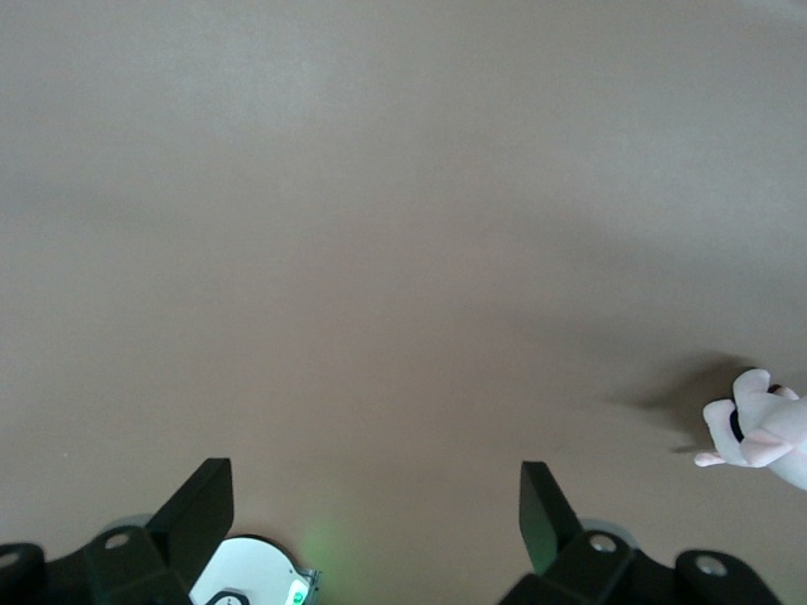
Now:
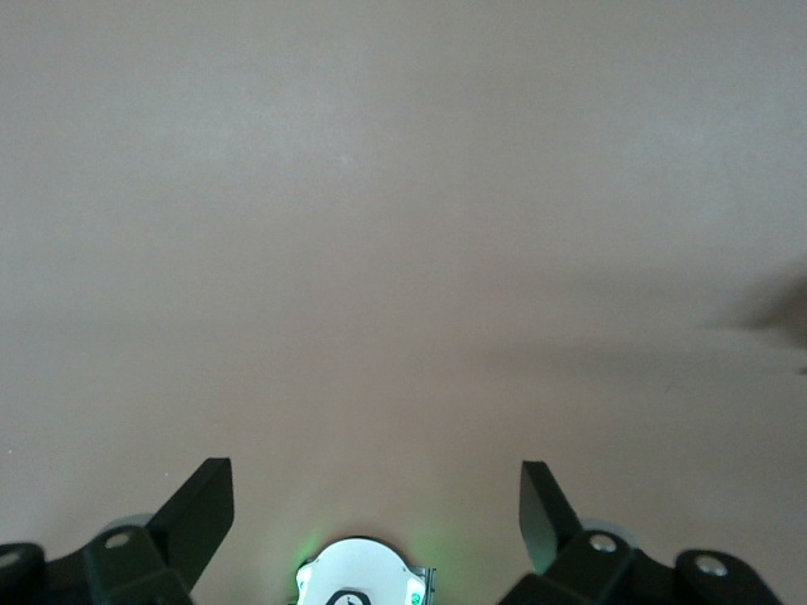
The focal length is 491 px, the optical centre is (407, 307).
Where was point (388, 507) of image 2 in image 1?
[284, 513]
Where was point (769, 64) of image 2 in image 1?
[702, 175]
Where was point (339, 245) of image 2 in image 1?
[267, 266]
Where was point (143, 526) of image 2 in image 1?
on the gripper
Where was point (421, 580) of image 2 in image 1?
[306, 581]
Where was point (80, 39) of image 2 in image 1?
out of view
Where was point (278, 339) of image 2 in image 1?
[194, 345]
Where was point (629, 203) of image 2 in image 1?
[553, 277]
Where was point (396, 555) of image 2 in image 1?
[285, 556]
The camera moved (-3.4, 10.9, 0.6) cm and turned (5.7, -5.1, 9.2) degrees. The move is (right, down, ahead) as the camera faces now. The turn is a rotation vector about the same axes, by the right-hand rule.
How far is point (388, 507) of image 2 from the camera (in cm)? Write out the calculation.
Match in image 1: (284, 513)
Lens distortion: small
Corrected for the turn = (284, 513) rotated by (-5.7, 5.1, -9.2) degrees = (364, 584)
Disparity in y = 584 − 507 = 77 px
Pixels from centre = 584 − 307 = 277 px
Depth = (focal length × move down − pixels from centre × move ahead) ÷ disparity = (491 × 10.9 − 277 × 0.6) ÷ 77 = (5351.9 − 166.2) ÷ 77 = 5185.7 ÷ 77 = 67.3 cm
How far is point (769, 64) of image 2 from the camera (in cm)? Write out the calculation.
Match in image 1: (702, 175)
Lens distortion: small
Corrected for the turn = (702, 175) rotated by (-5.7, 5.1, -9.2) degrees = (733, 170)
Disparity in y = 170 − 64 = 106 px
Pixels from centre = 170 − 307 = -137 px
Depth = (focal length × move down − pixels from centre × move ahead) ÷ disparity = (491 × 10.9 − (-137) × 0.6) ÷ 106 = (5351.9 − (-82.2)) ÷ 106 = 5434.1 ÷ 106 = 51.3 cm
